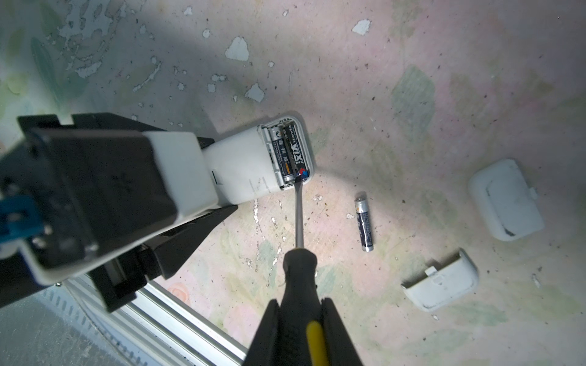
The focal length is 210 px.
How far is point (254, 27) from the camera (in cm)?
16.9
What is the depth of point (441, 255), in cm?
17.3
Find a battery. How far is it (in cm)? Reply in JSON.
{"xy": [361, 205], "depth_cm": 17.0}
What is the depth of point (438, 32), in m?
0.147
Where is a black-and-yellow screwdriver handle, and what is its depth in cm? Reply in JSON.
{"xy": [302, 342], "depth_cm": 6.8}
